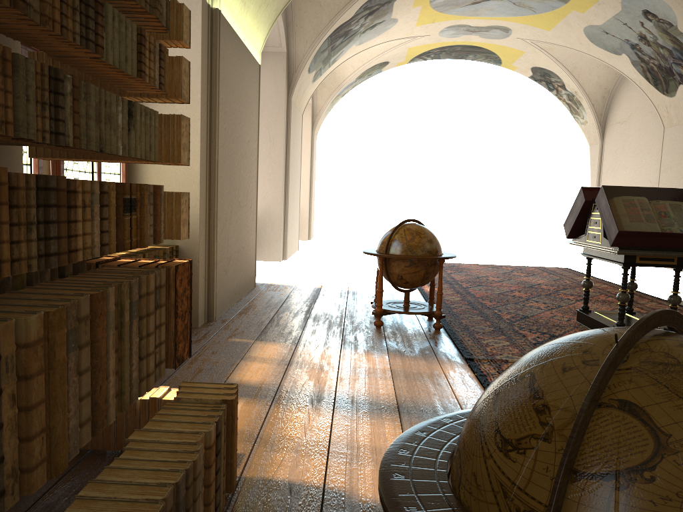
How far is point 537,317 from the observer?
8.82 metres

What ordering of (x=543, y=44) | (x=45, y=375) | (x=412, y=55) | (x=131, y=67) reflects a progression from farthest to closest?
(x=412, y=55)
(x=543, y=44)
(x=131, y=67)
(x=45, y=375)

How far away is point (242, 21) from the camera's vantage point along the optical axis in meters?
8.80

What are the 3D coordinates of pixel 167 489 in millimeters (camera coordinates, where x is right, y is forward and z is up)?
(-657, 2228, -836)

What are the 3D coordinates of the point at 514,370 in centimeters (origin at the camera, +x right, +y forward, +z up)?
(44, 149, -26)

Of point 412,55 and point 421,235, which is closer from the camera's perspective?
point 421,235

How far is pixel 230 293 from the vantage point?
8.82 metres

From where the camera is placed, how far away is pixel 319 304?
30.8 feet

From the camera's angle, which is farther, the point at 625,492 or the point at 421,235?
the point at 421,235

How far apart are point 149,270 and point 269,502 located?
1.43 meters

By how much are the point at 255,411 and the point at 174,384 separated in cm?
99

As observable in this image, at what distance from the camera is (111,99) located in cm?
250

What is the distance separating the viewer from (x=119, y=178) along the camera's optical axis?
6.98 m

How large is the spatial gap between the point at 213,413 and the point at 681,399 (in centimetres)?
233

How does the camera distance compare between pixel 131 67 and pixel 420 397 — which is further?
pixel 420 397

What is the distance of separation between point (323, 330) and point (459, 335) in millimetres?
1709

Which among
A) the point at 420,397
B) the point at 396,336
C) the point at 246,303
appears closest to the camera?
the point at 420,397

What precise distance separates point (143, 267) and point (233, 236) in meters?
5.69

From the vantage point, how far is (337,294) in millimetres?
10434

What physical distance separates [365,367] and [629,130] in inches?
727

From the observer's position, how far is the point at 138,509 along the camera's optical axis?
2.08 meters

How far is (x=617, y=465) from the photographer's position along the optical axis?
3.71ft

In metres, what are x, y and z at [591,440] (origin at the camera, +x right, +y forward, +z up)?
(0.50, 1.18, -0.34)
